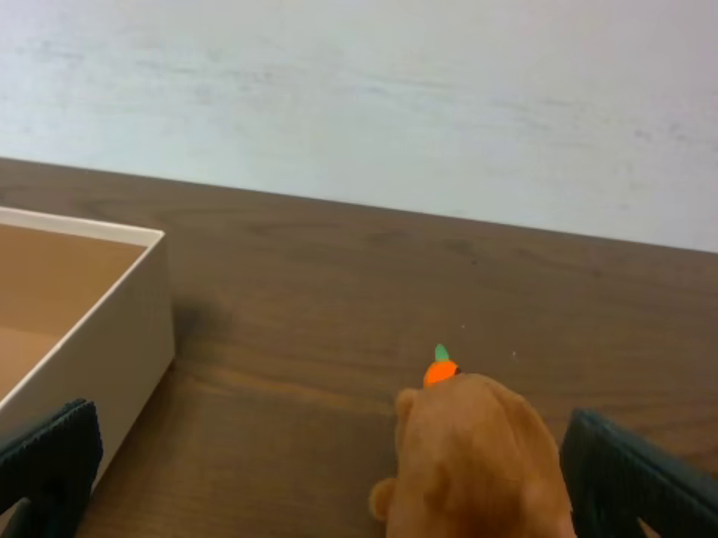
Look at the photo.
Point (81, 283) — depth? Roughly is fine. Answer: 12 inches
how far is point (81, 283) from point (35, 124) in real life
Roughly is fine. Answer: 16 inches
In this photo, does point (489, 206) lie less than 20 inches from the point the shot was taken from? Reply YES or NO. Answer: NO
